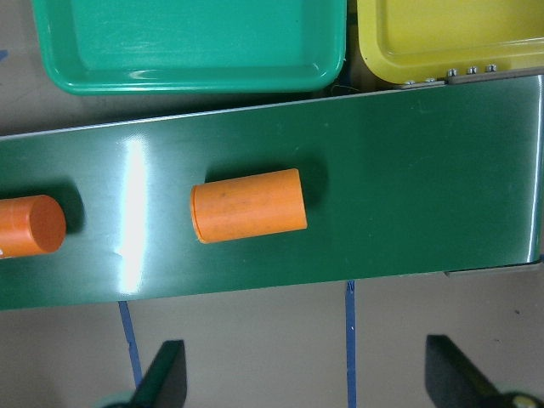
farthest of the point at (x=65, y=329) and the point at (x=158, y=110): The point at (x=65, y=329).
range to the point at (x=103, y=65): 34.9 centimeters.
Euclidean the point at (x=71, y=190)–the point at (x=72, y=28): 14.3 centimeters.
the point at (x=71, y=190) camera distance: 31.6 centimeters.
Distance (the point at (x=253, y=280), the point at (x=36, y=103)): 25.9 centimeters.
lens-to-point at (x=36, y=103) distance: 36.3 centimeters.
